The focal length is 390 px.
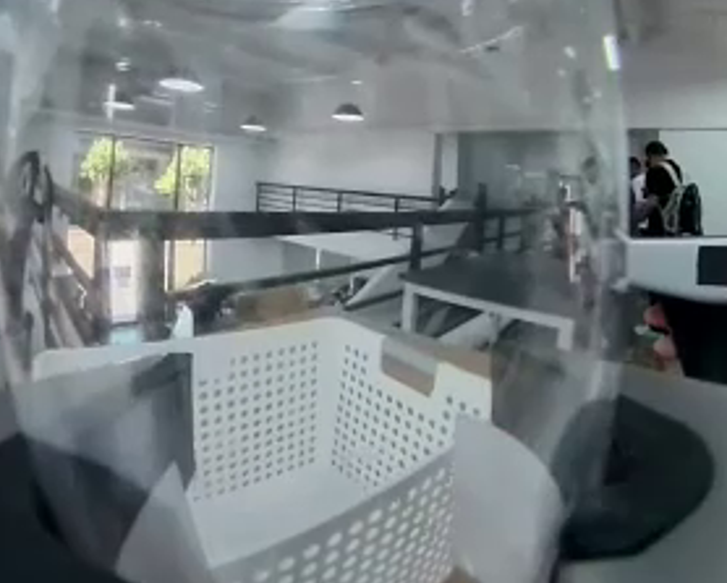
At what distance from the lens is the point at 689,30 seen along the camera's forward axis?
3506mm

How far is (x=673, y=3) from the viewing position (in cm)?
304.9

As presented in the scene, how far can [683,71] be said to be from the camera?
374.8 cm

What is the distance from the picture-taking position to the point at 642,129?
14.042ft

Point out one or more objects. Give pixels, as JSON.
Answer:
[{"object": "white basket", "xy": [299, 511]}, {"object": "cup", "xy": [299, 155]}]
